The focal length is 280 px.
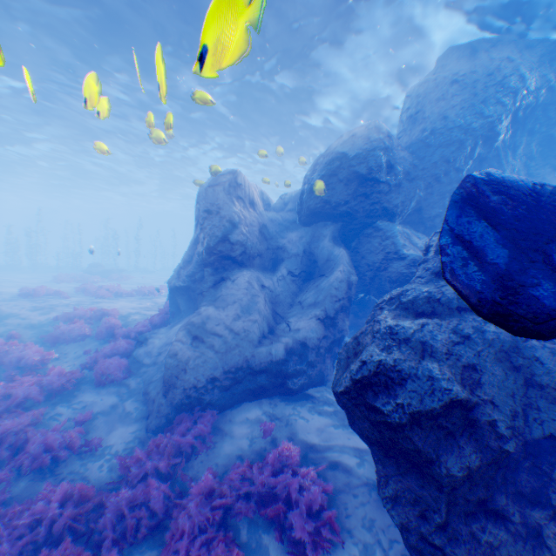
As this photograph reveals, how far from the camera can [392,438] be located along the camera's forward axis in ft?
12.6

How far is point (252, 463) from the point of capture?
6492 millimetres

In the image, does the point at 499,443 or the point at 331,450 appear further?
the point at 331,450

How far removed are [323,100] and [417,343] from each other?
16785 millimetres

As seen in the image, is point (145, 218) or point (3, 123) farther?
point (145, 218)

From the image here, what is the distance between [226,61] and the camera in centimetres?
143

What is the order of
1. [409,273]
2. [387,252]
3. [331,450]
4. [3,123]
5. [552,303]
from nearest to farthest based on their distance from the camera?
1. [552,303]
2. [331,450]
3. [409,273]
4. [387,252]
5. [3,123]

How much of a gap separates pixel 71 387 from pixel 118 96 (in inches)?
679

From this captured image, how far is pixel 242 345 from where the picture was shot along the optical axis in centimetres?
814

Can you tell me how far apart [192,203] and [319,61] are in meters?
42.6

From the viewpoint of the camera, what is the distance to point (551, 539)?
3457mm

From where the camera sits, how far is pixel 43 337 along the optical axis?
39.3 feet

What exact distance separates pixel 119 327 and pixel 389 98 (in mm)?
18790

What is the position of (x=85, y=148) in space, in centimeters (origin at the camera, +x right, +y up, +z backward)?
(-1828, 1231, -2651)

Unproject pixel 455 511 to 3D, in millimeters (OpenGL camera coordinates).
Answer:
(2342, -3092, -3687)

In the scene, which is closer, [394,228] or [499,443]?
[499,443]

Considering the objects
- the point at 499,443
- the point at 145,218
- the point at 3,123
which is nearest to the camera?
the point at 499,443

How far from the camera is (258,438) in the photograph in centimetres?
702

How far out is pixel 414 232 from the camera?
36.3 feet

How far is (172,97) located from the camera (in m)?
17.0

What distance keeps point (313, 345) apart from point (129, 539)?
577 centimetres

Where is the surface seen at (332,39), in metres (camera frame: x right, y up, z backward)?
(2.34, 10.26, -12.01)

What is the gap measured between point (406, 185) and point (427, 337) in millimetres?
7851
